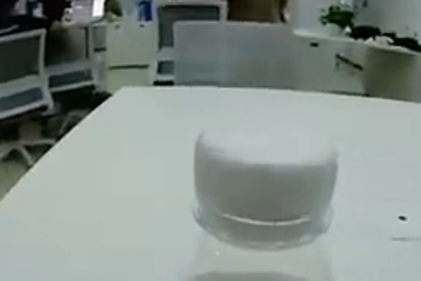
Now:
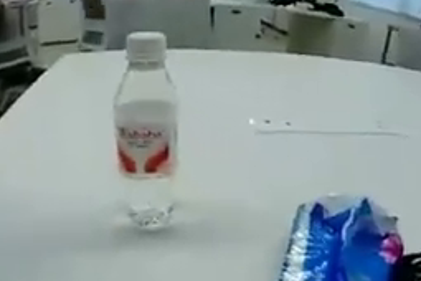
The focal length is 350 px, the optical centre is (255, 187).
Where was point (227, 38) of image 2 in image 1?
[305, 74]
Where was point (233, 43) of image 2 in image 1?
[314, 81]
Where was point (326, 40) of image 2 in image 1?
[406, 77]
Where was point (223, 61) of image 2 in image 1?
[319, 109]
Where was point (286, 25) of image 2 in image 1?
[362, 60]
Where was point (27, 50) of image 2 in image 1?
[91, 73]
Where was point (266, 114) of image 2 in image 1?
[396, 206]
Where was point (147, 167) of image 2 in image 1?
out of view
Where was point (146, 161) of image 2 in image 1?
out of view
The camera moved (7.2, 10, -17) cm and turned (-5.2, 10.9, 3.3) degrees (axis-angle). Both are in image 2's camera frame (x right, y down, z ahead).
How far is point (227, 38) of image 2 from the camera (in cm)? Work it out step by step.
In image 1: (305, 74)
Lens distortion: too large to triangulate
Estimated depth ≈ 305.9 cm
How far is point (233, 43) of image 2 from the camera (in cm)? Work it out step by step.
In image 1: (314, 81)
Lens distortion: too large to triangulate
Estimated depth ≈ 312.4 cm
